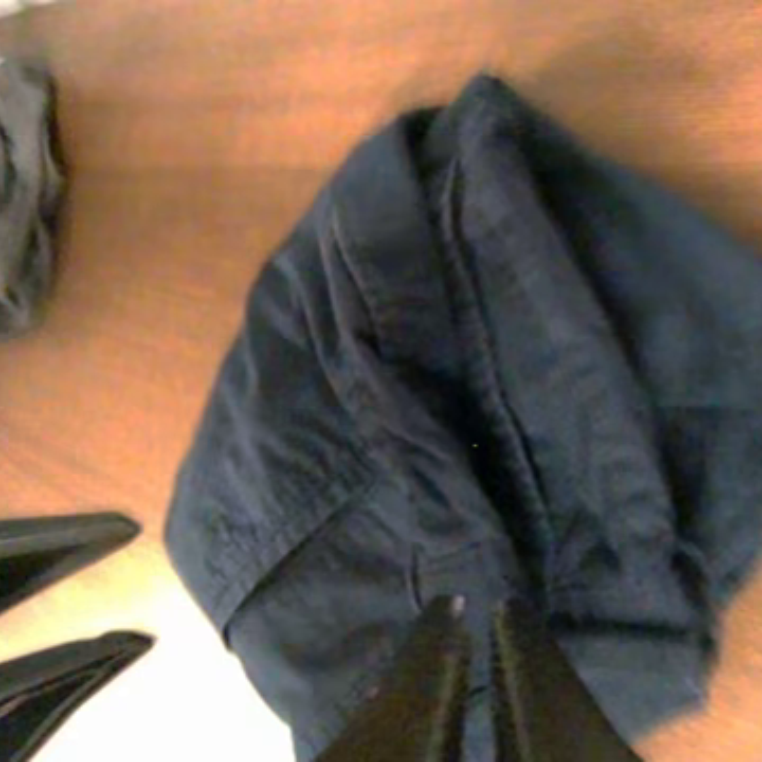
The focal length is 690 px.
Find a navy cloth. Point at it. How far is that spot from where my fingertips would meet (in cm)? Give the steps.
Where the fingertips would meet: at (475, 631), depth ≈ 9.5 cm
Navy cloth: at (540, 398), depth ≈ 26.1 cm
Forward = object depth − fingertip depth = 26.1 − 9.5 = 16.6 cm
Right of the fingertips ≈ 2.5 cm
Down from the fingertips ≈ -2.7 cm
Distance = √(forward² + right² + down²) = √(16.6² + 2.5² + (-2.7)²) = 17.0 cm
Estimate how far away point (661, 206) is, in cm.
25.2
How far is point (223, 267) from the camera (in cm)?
44.7
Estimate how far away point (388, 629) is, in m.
0.288
